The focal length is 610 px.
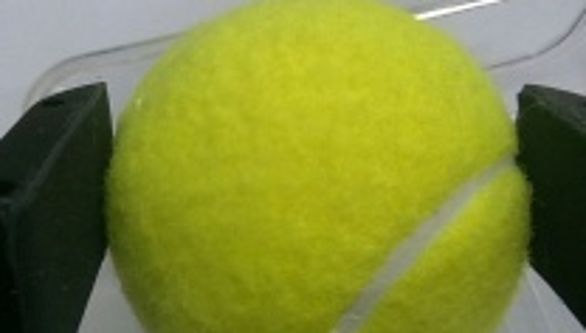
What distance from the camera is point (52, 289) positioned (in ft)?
0.26

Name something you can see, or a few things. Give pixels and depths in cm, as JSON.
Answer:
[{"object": "ball", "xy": [316, 204], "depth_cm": 6.5}]

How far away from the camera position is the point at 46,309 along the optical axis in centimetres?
7.6

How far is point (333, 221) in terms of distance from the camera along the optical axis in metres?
0.07

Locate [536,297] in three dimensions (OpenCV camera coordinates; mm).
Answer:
(66, 35, 166)

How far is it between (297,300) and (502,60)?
0.509 ft

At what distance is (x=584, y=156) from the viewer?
0.288ft

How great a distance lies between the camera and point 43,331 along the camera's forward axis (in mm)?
76

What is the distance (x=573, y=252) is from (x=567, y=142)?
0.02 m

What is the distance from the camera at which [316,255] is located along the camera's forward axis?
0.07 m

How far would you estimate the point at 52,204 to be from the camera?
78 mm

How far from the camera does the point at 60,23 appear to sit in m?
0.21

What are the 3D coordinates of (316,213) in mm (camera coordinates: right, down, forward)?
(2, 5, 65)
